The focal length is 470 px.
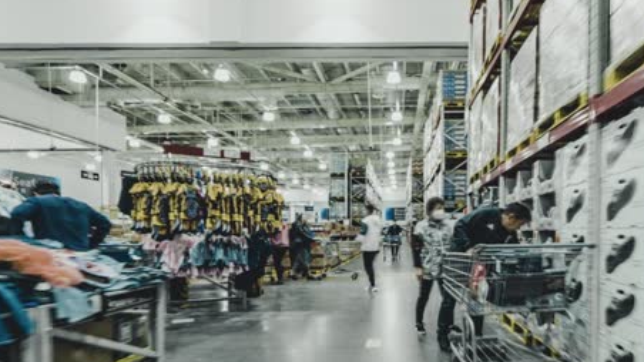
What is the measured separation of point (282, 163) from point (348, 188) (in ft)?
55.3

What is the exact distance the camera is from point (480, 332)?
4.85m

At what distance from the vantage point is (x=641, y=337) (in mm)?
2412

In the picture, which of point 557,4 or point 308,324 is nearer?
point 557,4

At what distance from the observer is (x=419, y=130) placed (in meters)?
20.3

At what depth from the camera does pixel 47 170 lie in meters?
20.1

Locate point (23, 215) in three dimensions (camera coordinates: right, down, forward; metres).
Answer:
(-2.89, 0.31, 5.35)

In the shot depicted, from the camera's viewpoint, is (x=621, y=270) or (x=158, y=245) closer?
(x=621, y=270)

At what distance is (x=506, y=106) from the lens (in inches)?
202

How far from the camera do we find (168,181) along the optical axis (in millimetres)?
7604

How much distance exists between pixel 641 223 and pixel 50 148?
17.4m

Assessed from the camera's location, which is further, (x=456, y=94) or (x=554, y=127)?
(x=456, y=94)

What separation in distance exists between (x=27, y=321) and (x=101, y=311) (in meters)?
0.75

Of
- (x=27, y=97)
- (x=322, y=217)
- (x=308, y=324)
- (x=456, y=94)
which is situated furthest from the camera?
(x=322, y=217)

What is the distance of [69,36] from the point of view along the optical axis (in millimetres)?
9140

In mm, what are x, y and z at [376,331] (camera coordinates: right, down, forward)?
(732, 1865, 6044)

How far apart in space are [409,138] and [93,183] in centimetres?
1493

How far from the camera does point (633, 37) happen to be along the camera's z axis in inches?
93.9

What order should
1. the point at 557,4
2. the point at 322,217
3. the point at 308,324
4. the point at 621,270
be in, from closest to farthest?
the point at 621,270, the point at 557,4, the point at 308,324, the point at 322,217

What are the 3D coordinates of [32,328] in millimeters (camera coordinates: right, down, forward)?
(-1659, 847, 3223)

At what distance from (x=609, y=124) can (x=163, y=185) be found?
6347 mm

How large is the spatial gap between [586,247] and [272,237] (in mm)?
7600

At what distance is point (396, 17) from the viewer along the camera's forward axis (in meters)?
8.23
